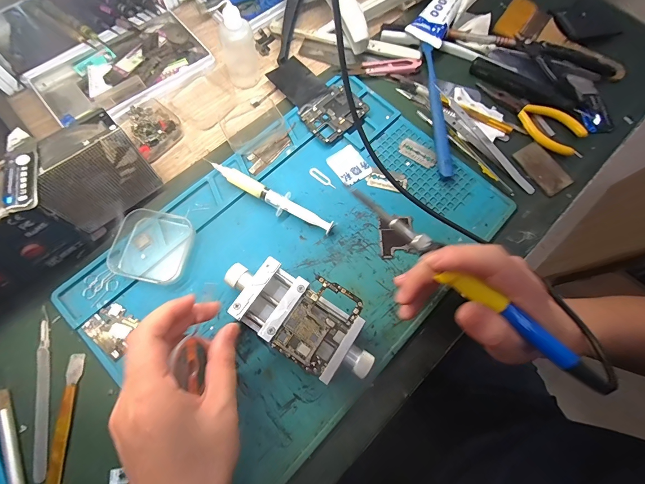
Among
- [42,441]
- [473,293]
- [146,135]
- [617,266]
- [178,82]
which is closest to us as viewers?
[473,293]

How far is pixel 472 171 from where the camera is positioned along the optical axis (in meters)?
0.332

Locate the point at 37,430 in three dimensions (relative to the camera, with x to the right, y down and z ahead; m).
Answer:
(-0.222, 0.147, 0.245)

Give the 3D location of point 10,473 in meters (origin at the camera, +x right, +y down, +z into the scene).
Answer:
(-0.228, 0.169, 0.229)

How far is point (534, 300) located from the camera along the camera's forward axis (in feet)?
0.681

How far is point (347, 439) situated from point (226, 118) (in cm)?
33.3

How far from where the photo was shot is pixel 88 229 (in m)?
0.279

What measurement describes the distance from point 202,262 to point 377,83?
0.923 feet

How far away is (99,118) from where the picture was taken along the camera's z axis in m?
0.243

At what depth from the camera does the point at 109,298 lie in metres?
0.275

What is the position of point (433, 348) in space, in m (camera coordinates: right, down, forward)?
(0.101, 0.097, 0.283)

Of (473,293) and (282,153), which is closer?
(473,293)

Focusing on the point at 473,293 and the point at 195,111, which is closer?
the point at 473,293

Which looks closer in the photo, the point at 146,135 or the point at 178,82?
the point at 146,135

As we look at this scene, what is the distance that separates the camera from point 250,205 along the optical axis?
12.27 inches

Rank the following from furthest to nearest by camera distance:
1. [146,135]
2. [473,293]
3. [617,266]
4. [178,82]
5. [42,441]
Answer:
[617,266] → [178,82] → [146,135] → [42,441] → [473,293]

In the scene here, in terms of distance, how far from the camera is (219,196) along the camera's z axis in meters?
0.311

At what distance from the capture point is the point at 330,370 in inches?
9.40

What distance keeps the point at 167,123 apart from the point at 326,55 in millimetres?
203

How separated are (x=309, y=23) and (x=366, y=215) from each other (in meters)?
0.270

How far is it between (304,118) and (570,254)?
1074 mm

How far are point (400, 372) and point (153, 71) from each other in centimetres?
41.1

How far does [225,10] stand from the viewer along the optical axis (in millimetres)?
296
